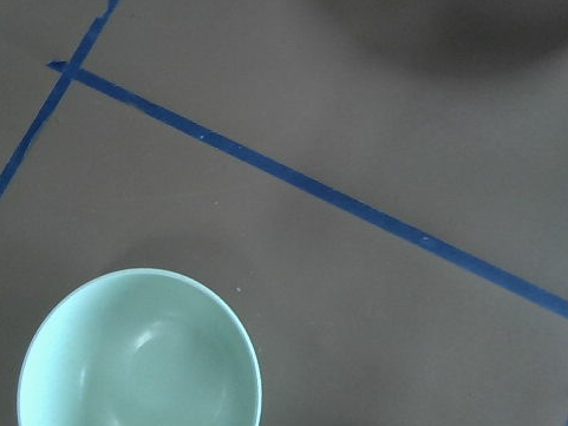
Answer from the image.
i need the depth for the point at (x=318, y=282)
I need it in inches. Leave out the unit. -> 14
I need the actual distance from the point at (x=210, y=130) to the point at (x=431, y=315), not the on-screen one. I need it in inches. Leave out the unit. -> 7
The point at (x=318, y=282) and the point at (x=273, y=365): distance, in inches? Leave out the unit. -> 2
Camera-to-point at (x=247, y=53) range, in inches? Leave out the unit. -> 15
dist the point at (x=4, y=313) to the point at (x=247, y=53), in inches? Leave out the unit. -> 9
